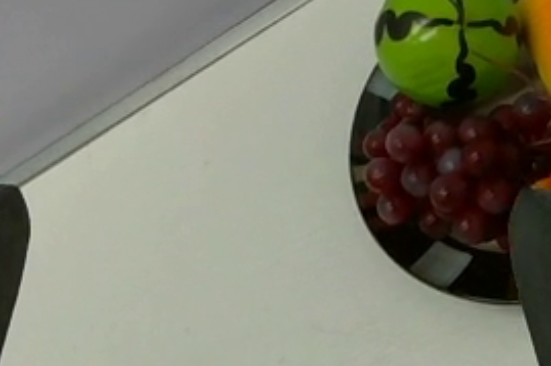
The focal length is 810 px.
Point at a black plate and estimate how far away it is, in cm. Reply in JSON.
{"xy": [437, 264], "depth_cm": 45.8}
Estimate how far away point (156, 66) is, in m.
0.738
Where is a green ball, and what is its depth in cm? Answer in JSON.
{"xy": [447, 31], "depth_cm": 43.1}
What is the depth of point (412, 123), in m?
0.475
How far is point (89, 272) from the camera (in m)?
0.649
